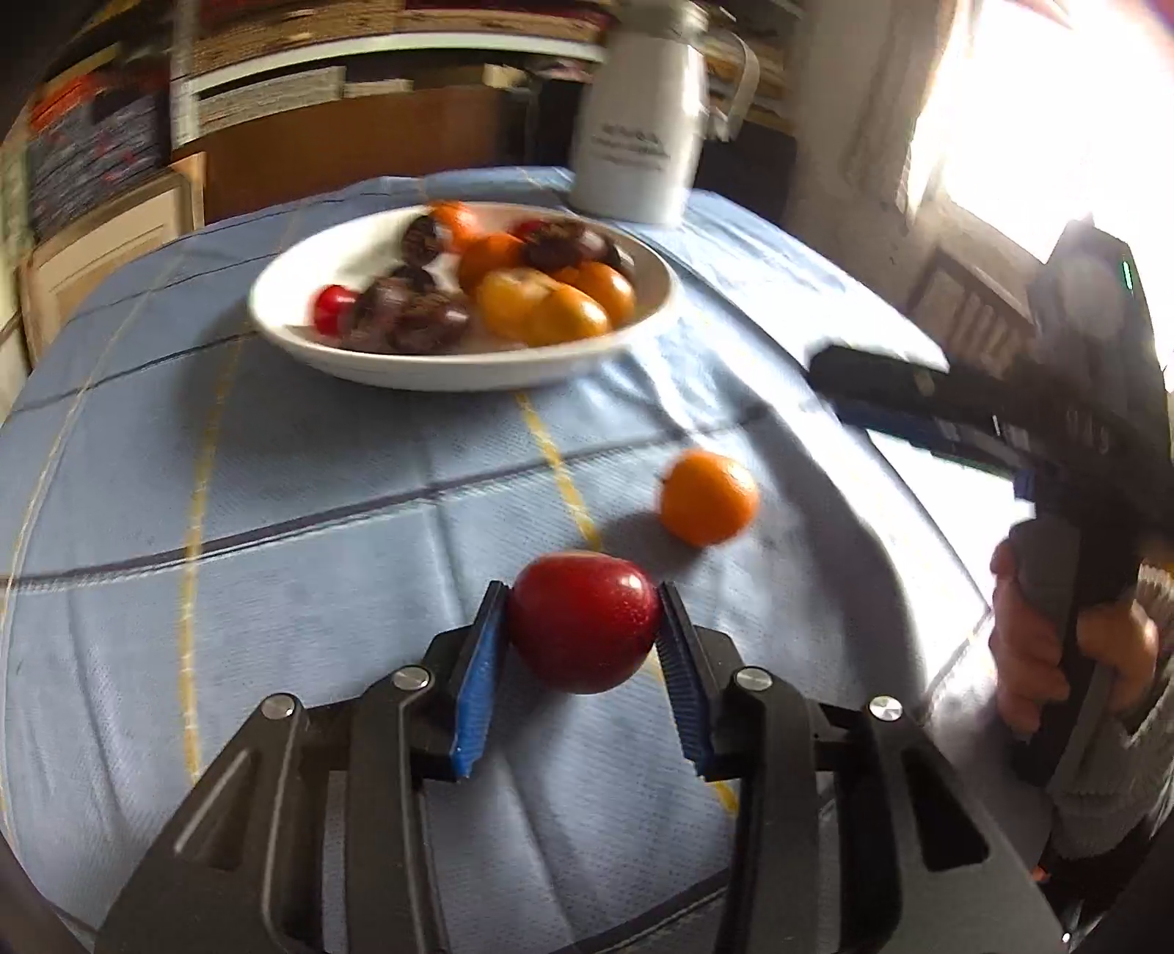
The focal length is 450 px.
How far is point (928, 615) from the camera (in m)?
0.157
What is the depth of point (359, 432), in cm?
18.2
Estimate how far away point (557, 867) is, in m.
0.088
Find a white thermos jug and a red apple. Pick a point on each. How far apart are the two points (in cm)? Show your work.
White thermos jug: pixel (646, 117), depth: about 35.6 cm
Red apple: pixel (580, 614), depth: about 10.0 cm
Gap across the image: about 42.0 cm
Depth gap = 35.6 - 10.0 = 25.6 cm
Distance = sqrt(gap across the image^2 + depth gap^2) = sqrt(42.0^2 + 25.6^2) = 49.2 cm
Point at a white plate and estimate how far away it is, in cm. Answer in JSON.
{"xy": [352, 253], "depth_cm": 27.3}
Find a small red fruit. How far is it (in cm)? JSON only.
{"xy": [332, 299], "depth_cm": 19.2}
